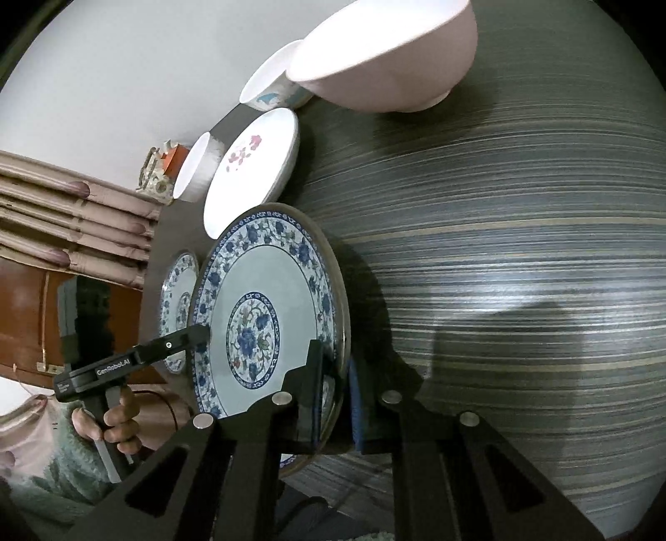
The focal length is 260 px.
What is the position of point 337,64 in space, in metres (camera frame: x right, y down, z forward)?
(0.003, -0.131, 0.110)

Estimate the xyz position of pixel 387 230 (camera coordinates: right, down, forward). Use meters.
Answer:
(0.037, -0.038, 0.169)

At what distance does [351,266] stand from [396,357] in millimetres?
70

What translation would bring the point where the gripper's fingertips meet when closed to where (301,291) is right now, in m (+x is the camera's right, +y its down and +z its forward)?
(-0.019, -0.034, 0.021)

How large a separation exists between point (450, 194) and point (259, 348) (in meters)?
0.16

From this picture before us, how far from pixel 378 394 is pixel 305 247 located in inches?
3.72

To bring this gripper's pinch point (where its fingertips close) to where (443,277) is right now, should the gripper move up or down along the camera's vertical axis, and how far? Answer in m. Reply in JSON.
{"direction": "up", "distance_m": 0.042}

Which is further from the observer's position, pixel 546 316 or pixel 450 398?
pixel 450 398

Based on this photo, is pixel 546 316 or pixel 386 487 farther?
pixel 386 487

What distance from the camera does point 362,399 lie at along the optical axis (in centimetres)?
7.5

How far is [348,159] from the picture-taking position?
20.4 cm

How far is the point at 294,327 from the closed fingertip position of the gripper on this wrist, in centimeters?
3.4

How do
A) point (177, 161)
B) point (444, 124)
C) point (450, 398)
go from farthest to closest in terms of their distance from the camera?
1. point (177, 161)
2. point (444, 124)
3. point (450, 398)

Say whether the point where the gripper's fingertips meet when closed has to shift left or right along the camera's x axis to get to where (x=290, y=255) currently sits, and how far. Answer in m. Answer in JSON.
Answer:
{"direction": "left", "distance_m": 0.027}

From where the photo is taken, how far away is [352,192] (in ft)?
0.63

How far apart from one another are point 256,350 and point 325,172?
16.1 cm

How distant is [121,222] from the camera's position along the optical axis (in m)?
0.77

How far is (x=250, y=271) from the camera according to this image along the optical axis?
0.616 ft

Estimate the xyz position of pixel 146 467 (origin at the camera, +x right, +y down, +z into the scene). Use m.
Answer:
(-0.047, 0.046, 0.040)

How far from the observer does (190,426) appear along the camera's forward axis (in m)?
0.06

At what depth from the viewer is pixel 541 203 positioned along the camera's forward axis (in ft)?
0.36

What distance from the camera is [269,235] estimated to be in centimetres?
17.2

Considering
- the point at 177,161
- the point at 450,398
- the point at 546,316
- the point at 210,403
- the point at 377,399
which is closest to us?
the point at 377,399

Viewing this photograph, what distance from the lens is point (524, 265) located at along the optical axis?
113mm

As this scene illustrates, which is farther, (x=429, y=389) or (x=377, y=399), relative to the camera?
(x=429, y=389)

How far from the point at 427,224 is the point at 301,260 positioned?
0.08 meters

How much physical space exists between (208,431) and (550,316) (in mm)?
157
